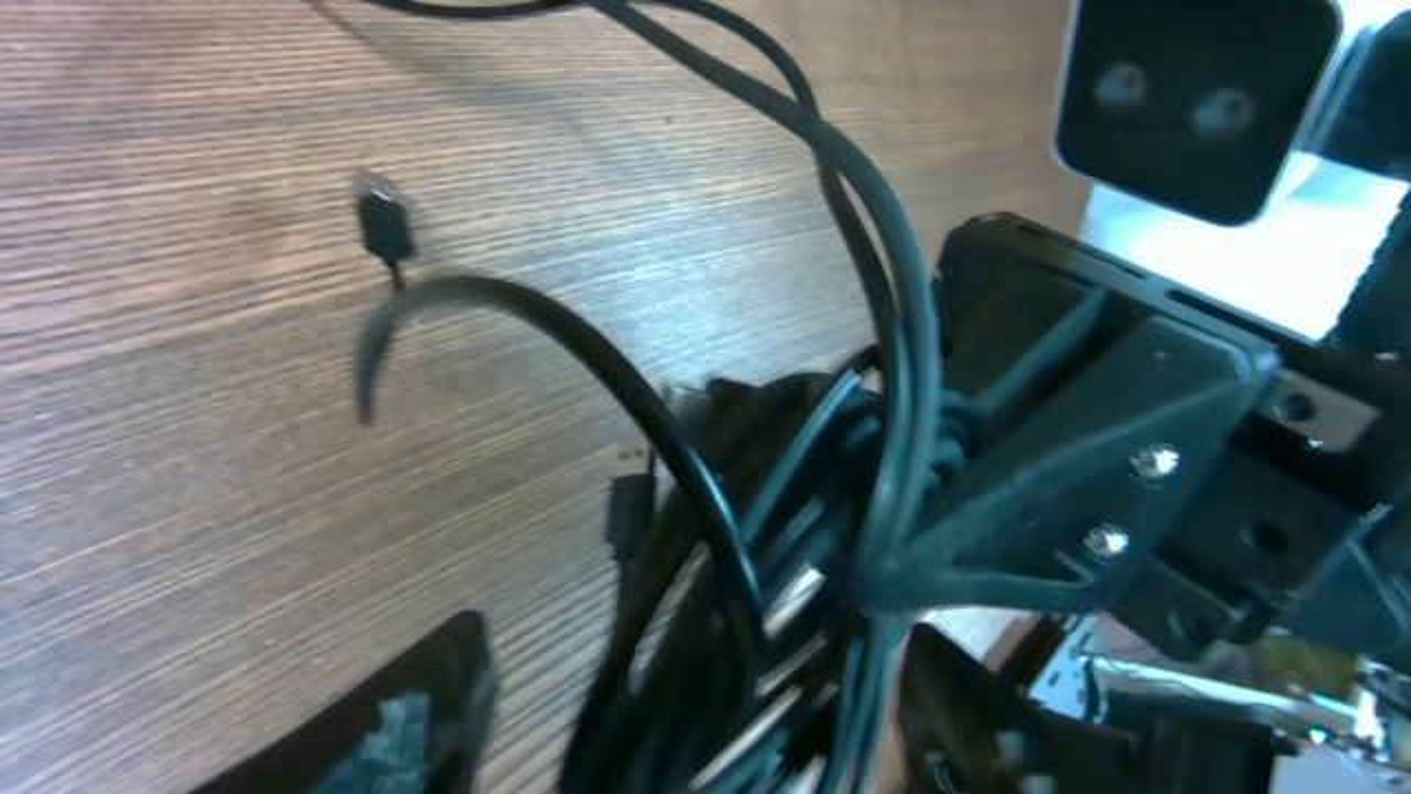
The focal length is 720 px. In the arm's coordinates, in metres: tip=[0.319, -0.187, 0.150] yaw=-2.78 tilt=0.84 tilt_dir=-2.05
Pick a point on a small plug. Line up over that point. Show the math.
Small plug: pixel (384, 219)
Going straight down, the gripper lands at: (362, 528)
Offset right in the image ~ 0.002 m
Offset up in the image ~ 0.099 m
Image right, in the arm's axes = (cos(yaw), sin(yaw)) = (cos(-2.78), sin(-2.78)) = (-0.935, -0.354)
Image up, in the arm's axes = (-sin(yaw), cos(yaw)) = (0.354, -0.935)
Move = offset right * image right + offset up * image up = 0.002 * (-0.935, -0.354) + 0.099 * (0.354, -0.935) = (0.033, -0.093) m
Target = tip + move = (0.319, -0.187) + (0.033, -0.093) = (0.352, -0.280) m
Distance to move = sqrt(0.033**2 + (-0.093)**2) = 0.099 m
Already lined up (within 0.02 m)? 0.099 >= 0.02, so no
